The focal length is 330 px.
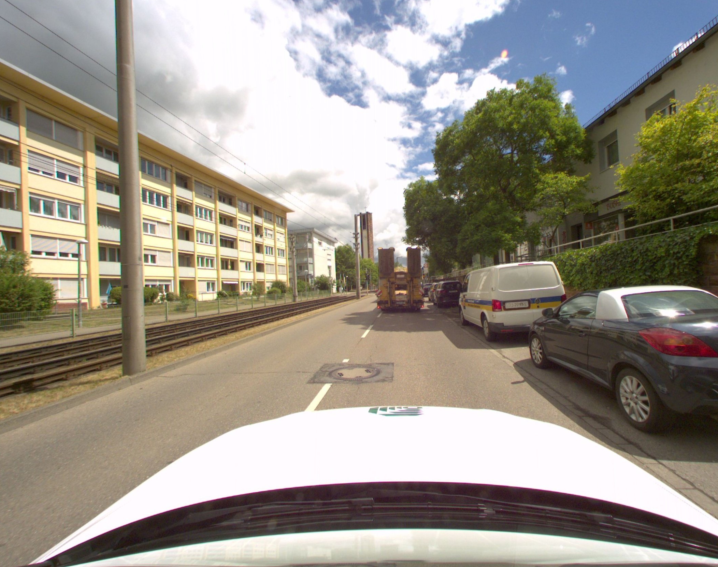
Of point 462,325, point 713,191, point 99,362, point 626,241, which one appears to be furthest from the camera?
point 462,325

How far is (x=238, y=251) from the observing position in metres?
43.2

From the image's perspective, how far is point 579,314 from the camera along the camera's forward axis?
15.8ft

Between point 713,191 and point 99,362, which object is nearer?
point 713,191

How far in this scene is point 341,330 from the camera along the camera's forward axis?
11.7 m

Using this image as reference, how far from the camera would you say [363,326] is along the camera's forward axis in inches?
489

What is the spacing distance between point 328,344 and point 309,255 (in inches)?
2540

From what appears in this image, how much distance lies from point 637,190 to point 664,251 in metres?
2.04

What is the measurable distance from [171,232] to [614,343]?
3674 centimetres

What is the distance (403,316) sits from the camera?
15958 millimetres

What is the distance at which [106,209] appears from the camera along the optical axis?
2720 centimetres

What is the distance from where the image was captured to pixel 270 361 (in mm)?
7111

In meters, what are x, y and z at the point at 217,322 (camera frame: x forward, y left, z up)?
(18.40, 7.38, -2.03)

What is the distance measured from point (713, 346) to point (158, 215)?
121 ft

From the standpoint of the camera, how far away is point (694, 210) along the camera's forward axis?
4994 millimetres

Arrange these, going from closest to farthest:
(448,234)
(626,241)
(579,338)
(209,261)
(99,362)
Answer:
(579,338), (626,241), (99,362), (448,234), (209,261)

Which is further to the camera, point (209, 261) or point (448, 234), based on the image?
point (209, 261)

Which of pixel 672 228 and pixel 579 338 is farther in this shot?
pixel 672 228

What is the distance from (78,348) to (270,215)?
4329cm

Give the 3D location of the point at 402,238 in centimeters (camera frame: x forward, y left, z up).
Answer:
(1946, -267, 264)

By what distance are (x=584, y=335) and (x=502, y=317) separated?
12.1ft

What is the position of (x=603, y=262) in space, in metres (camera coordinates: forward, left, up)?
(6.94, -5.51, 0.46)

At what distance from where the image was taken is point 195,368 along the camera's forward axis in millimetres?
6717
